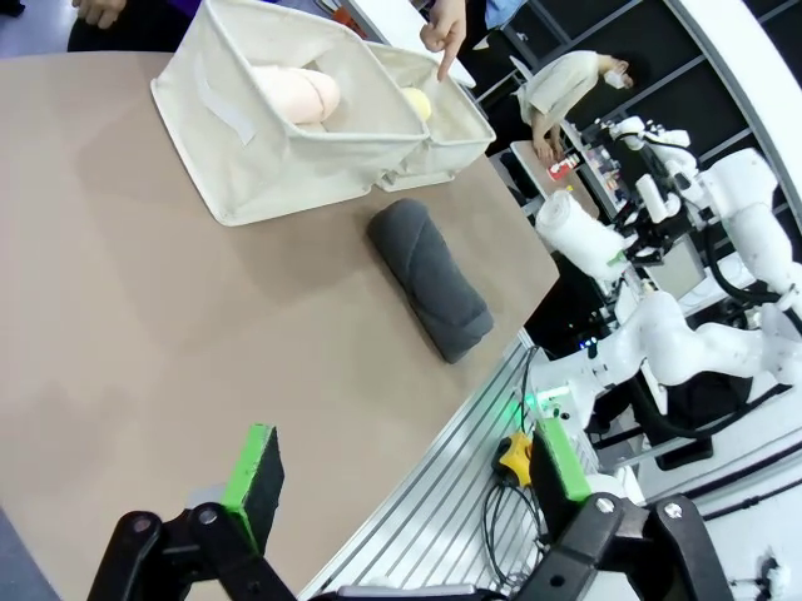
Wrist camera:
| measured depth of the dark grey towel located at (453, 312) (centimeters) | 56.3 |
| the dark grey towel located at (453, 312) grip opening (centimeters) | 7.2 |
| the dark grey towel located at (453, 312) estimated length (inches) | 8.2 |
